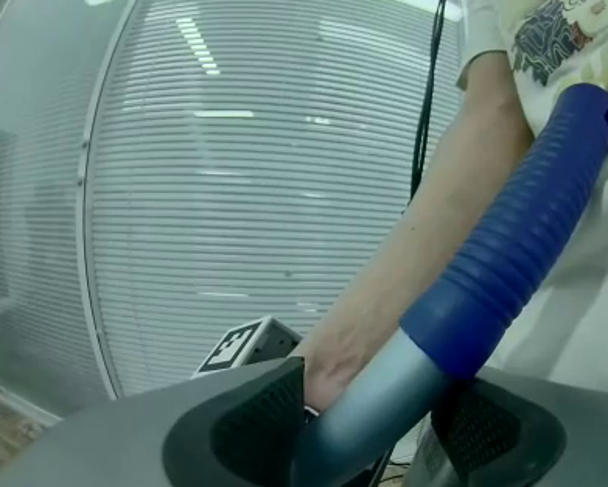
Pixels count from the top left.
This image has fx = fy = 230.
Give me the range from the camera to pixel <272, 241>. Round it.
=> 69 cm
Please tell me the depth of pixel <232, 243> as seen from the camera. Round it.
=> 69 cm
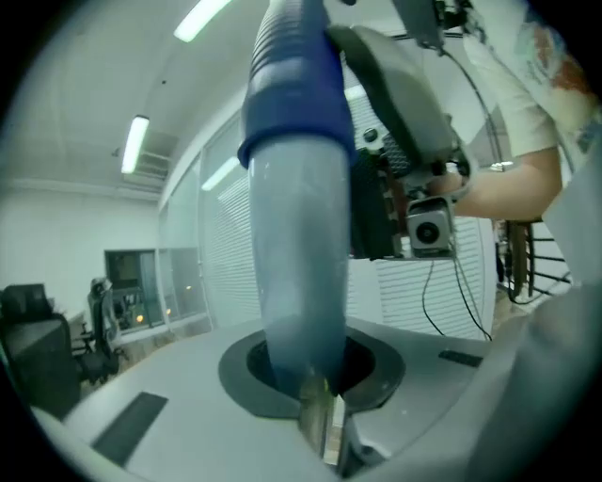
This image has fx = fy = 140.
Give me the range from the camera to pixel <226, 138>. Round it.
=> 105 cm
Please tell me the depth of pixel <206, 170> as seen from the camera. Round it.
=> 118 cm
